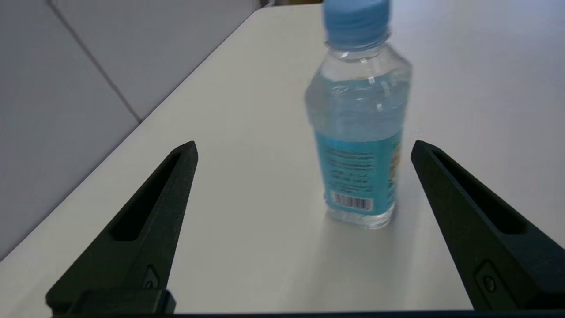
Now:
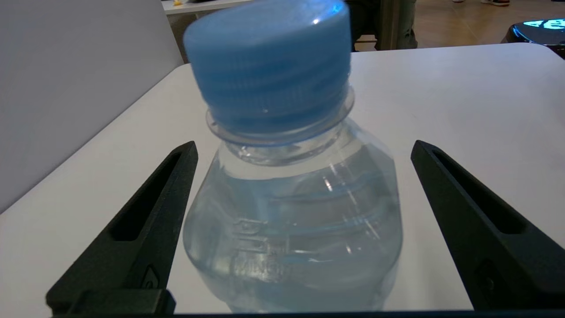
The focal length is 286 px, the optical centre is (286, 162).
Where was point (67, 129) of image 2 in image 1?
[177, 61]
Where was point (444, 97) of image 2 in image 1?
[498, 43]
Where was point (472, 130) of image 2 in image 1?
[514, 73]
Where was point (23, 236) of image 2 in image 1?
[159, 134]
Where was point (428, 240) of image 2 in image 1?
[448, 151]
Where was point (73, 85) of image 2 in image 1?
[181, 26]
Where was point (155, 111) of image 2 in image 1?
[238, 49]
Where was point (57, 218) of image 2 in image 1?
[178, 124]
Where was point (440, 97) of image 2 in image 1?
[494, 42]
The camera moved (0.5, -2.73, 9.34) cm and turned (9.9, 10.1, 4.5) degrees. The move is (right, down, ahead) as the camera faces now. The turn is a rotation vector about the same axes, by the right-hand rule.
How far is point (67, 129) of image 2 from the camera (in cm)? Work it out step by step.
Same point in image 1: (177, 61)
Lens distortion: small
With the camera's turn undone = (177, 61) rotated by (-9.9, -10.1, -4.5) degrees = (115, 119)
Parallax in x = 115 - 67 = 48 px
Pixels from centre = 115 - 286 = -171 px
Depth = (focal length × move right - pixels from centre × move ahead) / parallax = (286 × 0.5 - (-171) × 9.34) / 48 = (143 - (-1597.14)) / 48 = 1740.14 / 48 = 36.3 cm
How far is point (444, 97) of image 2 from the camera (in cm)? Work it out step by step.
Same point in image 1: (498, 43)
Lens distortion: small
With the camera's turn undone = (498, 43) rotated by (-9.9, -10.1, -4.5) degrees = (413, 94)
Parallax in x = 413 - 444 = -31 px
Pixels from centre = 413 - 286 = 127 px
Depth = (focal length × move right - pixels from centre × move ahead) / parallax = (286 × 0.5 - 127 × 9.34) / (-31) = (143 - 1186.18) / (-31) = -1043.18 / (-31) = 33.7 cm
